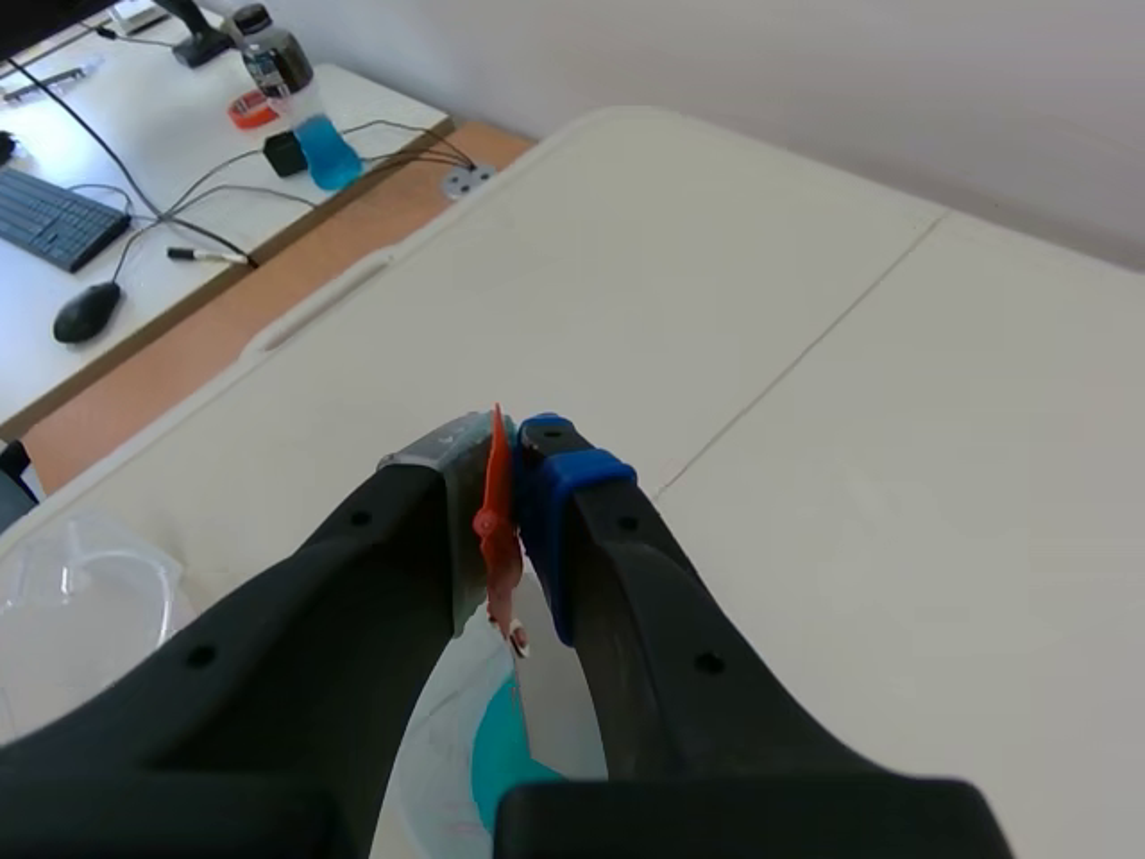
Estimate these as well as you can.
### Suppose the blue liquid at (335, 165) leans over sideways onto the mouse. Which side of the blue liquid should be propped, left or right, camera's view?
left

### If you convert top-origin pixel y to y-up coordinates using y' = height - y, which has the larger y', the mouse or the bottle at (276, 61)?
the bottle

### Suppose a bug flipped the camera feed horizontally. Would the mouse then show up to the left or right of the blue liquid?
right

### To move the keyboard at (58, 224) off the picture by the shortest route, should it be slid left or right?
left

